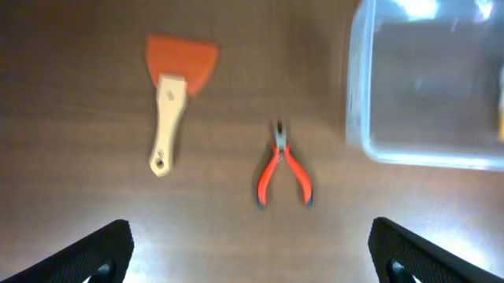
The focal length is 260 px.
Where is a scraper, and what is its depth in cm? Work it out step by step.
Location: (181, 58)
Edge pixels: (163, 174), (184, 39)
Size in pixels = √((184 - 163)² + (174 - 39)²) = 137 px
True size ≈ 18.0 cm
Distance from the camera = focal length × true size / size in pixels = 260 × 18.0 / 137 = 34.2 cm
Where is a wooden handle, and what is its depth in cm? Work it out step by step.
Location: (172, 97)
Edge pixels: (163, 174), (173, 76)
Size in pixels = √((173 - 163)² + (174 - 76)²) = 99 px
True size ≈ 12.7 cm
Distance from the camera = focal length × true size / size in pixels = 260 × 12.7 / 99 = 33.4 cm
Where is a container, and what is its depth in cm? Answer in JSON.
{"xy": [426, 63], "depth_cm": 31.8}
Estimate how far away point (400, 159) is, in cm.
32.3
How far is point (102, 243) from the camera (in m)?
0.077
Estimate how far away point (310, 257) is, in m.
0.335
